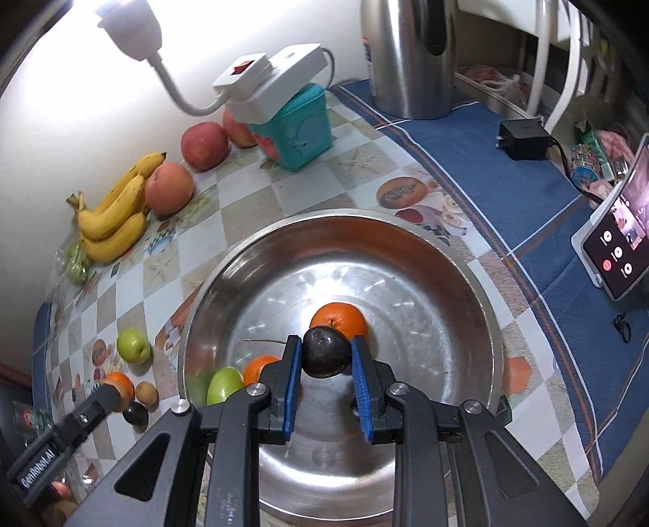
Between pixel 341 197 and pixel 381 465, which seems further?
pixel 341 197

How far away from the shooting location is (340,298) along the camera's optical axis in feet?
0.648

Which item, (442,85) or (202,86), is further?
(202,86)

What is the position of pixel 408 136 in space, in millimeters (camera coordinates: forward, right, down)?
(260, 106, -177)

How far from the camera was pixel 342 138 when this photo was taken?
0.919ft

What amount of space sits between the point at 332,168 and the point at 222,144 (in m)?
0.175

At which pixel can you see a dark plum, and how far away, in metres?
[327, 353], 0.117 metres

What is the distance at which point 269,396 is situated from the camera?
2.96 inches

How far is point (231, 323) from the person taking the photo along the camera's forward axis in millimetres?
202

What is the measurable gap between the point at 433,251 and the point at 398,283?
0.040 metres

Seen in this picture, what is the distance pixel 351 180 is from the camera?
0.246 meters

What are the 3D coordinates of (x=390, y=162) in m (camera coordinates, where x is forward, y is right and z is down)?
(0.244, 0.074, -0.127)

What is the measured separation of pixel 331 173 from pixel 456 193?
0.444 ft

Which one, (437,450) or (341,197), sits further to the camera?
(341,197)

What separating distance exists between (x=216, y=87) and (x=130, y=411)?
1.048 ft

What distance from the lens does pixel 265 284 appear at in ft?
0.693

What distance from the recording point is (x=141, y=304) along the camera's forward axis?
0.801 ft

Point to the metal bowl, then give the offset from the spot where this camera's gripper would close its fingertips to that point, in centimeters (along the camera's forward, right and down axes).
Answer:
[467,284], offset (1.8, 9.5, -3.3)

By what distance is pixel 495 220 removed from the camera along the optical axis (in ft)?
0.631
